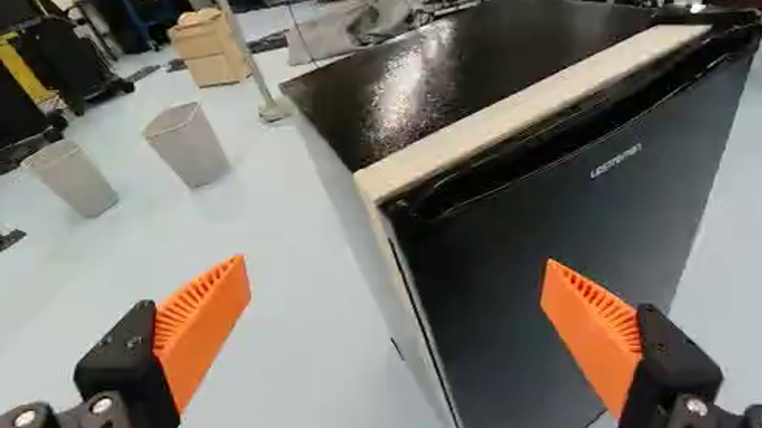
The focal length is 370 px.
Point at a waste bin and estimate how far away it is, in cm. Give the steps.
Pixel: (179, 134)
Edges: (167, 111), (204, 184)
Span in the image = √((204 − 167)² + (184 − 111)²) = 82 px
Actual span ≈ 41.9 cm
Distance = focal length × actual span ÷ span in the image = 370 × 41.9 ÷ 82 = 189.1 cm
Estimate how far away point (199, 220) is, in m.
1.774
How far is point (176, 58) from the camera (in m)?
4.901
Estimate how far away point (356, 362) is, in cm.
103.5
